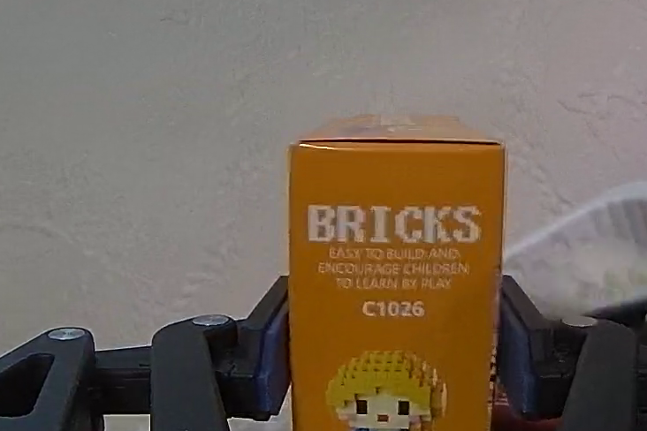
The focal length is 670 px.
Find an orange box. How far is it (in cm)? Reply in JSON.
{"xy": [392, 204], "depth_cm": 11.4}
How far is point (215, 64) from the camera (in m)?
0.370
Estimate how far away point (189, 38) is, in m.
0.369
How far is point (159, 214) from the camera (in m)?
0.351
